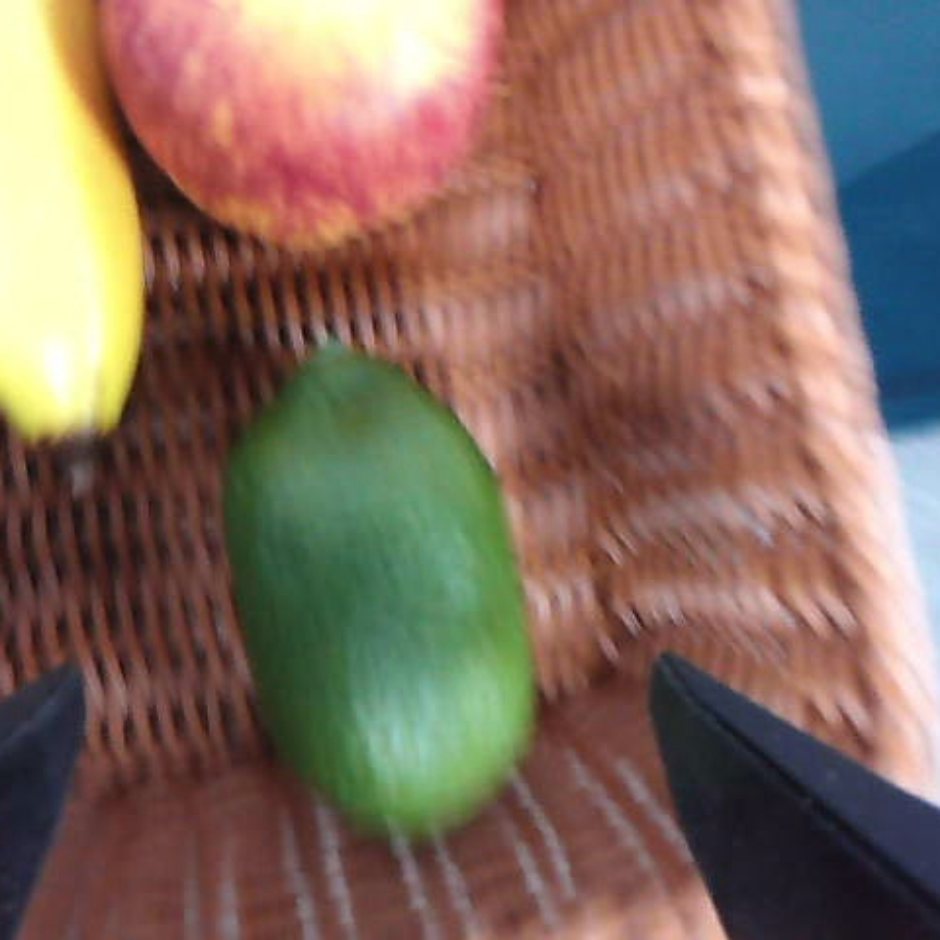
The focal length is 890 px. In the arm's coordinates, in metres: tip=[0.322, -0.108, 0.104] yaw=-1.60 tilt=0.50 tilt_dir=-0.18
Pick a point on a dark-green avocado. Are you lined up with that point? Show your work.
Dark-green avocado: at (376, 590)
Where the gripper would land: (367, 673)
Offset right in the picture: about 0.002 m
Offset up in the picture: about 0.013 m
Picture right, in the arm's axes = (cos(yaw), sin(yaw)) = (cos(-1.60), sin(-1.60)) = (-0.029, -1.000)
Picture up, in the arm's axes = (-sin(yaw), cos(yaw)) = (1.000, -0.029)
Move = offset right * picture right + offset up * picture up = 0.002 * (-0.029, -1.000) + 0.013 * (1.000, -0.029) = (0.013, -0.002) m
New position = tip + move = (0.322, -0.108) + (0.013, -0.002) = (0.335, -0.110) m
Length of the move = sqrt(0.013^2 + (-0.002)^2) = 0.013 m
Lined up (within 0.02 m)? 0.013 < 0.02, so yes
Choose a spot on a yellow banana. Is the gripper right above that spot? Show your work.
Yellow banana: at (6, 196)
Where the gripper would land: (367, 673)
Offset right in the picture: about -0.060 m
Offset up in the picture: about 0.081 m
Picture right, in the arm's axes = (cos(yaw), sin(yaw)) = (cos(-1.60), sin(-1.60)) = (-0.029, -1.000)
Picture up, in the arm's axes = (-sin(yaw), cos(yaw)) = (1.000, -0.029)
Move = offset right * picture right + offset up * picture up = -0.060 * (-0.029, -1.000) + 0.081 * (1.000, -0.029) = (0.083, 0.058) m
New position = tip + move = (0.322, -0.108) + (0.083, 0.058) = (0.405, -0.050) m
Length of the move = sqrt(0.083^2 + 0.058^2) = 0.101 m
Lined up (within 0.02 m)? 0.101 >= 0.02, so no
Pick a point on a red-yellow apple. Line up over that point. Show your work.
Red-yellow apple: at (300, 100)
Where the gripper would land: (367, 673)
Offset right in the picture: about -0.011 m
Offset up in the picture: about 0.090 m
Picture right, in the arm's axes = (cos(yaw), sin(yaw)) = (cos(-1.60), sin(-1.60)) = (-0.029, -1.000)
Picture up, in the arm's axes = (-sin(yaw), cos(yaw)) = (1.000, -0.029)
Move = offset right * picture right + offset up * picture up = -0.011 * (-0.029, -1.000) + 0.090 * (1.000, -0.029) = (0.090, 0.008) m
New position = tip + move = (0.322, -0.108) + (0.090, 0.008) = (0.412, -0.100) m
Length of the move = sqrt(0.090^2 + 0.008^2) = 0.090 m
Lined up already (within 0.02 m)? 0.090 >= 0.02, so no
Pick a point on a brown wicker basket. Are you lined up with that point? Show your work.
Brown wicker basket: at (670, 392)
Where the gripper would land: (367, 673)
Offset right in the picture: about 0.062 m
Offset up in the picture: about 0.053 m
Picture right, in the arm's axes = (cos(yaw), sin(yaw)) = (cos(-1.60), sin(-1.60)) = (-0.029, -1.000)
Picture up, in the arm's axes = (-sin(yaw), cos(yaw)) = (1.000, -0.029)
Move = offset right * picture right + offset up * picture up = 0.062 * (-0.029, -1.000) + 0.053 * (1.000, -0.029) = (0.051, -0.064) m
New position = tip + move = (0.322, -0.108) + (0.051, -0.064) = (0.373, -0.172) m
Length of the move = sqrt(0.051^2 + (-0.064)^2) = 0.082 m
Lined up (within 0.02 m)? 0.082 >= 0.02, so no
